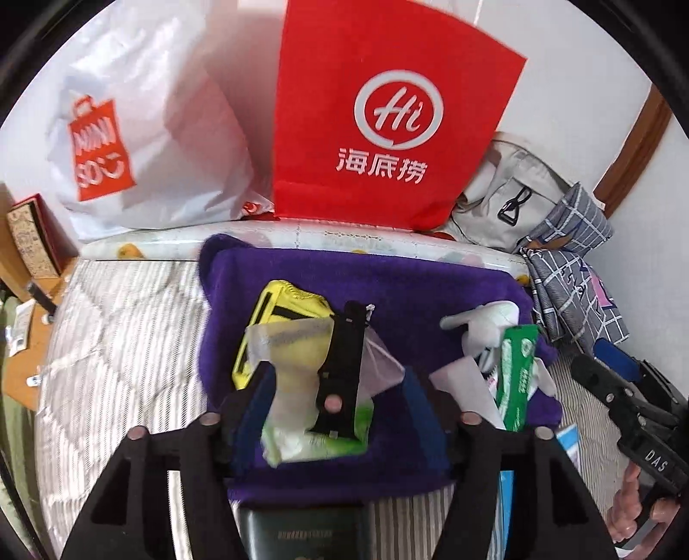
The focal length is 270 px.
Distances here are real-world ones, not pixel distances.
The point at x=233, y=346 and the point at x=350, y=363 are 0.093 meters apart.
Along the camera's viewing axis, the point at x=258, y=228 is 0.247 meters out.
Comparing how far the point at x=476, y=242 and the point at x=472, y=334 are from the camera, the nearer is the point at x=472, y=334.
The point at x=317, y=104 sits 0.191 meters from the camera.
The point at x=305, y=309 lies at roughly 0.221 meters from the camera.
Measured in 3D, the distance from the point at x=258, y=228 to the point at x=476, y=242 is 0.306 meters.
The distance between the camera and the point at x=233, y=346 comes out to 0.195 meters.
